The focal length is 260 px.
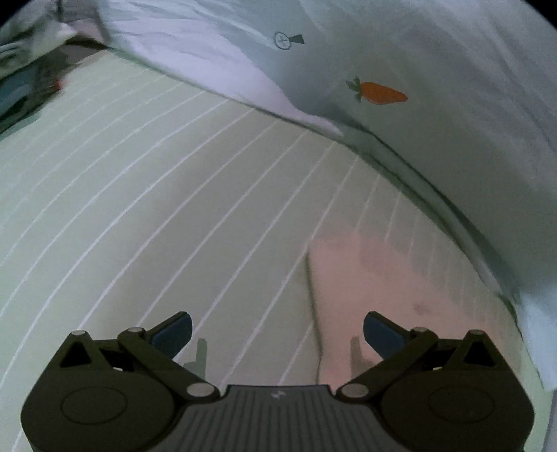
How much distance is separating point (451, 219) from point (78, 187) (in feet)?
1.501

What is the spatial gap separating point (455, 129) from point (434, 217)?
145 mm

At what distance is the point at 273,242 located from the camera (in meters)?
0.233

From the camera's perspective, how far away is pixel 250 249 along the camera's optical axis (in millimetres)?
223

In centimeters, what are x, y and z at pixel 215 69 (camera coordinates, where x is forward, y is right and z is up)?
(29.9, -8.2, 21.1)

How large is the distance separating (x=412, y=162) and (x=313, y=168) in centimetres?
13.6

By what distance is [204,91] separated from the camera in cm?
29.9

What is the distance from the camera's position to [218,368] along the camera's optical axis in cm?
16.5

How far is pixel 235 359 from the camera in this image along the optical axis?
0.569 feet

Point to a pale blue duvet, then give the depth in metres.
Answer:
[436, 68], 0.197 metres

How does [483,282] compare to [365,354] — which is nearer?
[365,354]

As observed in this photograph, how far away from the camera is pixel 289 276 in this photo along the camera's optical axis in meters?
0.223

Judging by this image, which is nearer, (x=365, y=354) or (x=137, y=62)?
(x=365, y=354)

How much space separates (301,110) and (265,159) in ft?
0.353

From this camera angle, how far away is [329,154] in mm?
319

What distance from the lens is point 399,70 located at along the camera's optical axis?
225 mm

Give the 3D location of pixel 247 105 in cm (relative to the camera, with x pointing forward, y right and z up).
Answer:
(31.0, -3.9, 15.4)
